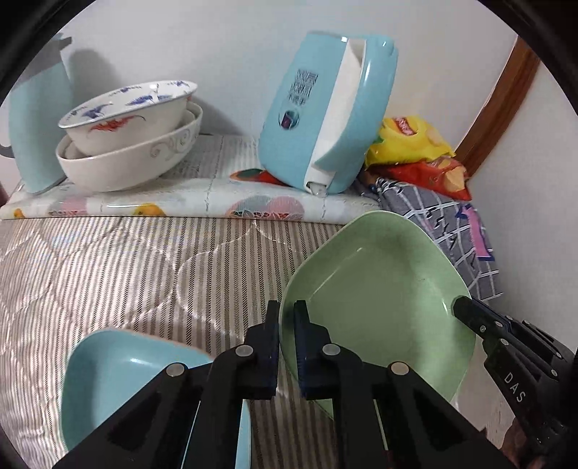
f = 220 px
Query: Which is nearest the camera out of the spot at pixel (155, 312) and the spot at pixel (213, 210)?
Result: the spot at pixel (155, 312)
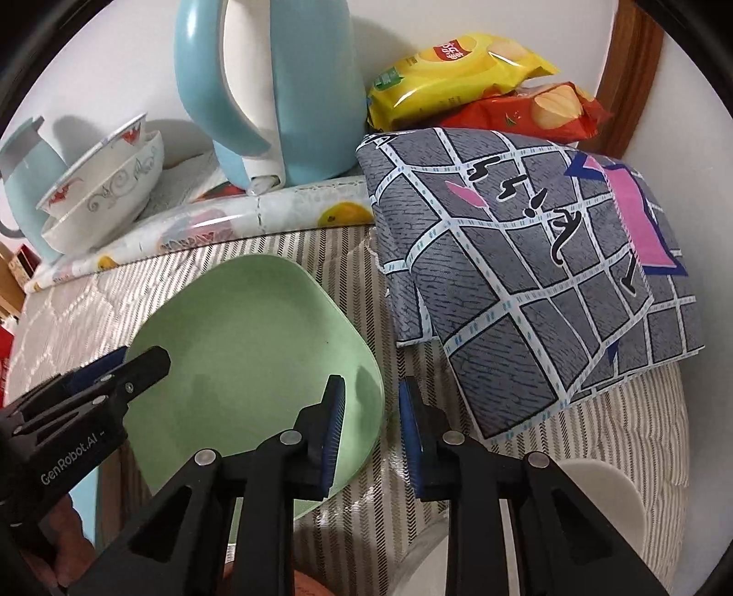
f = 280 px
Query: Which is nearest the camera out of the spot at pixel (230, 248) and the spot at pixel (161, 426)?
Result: the spot at pixel (161, 426)
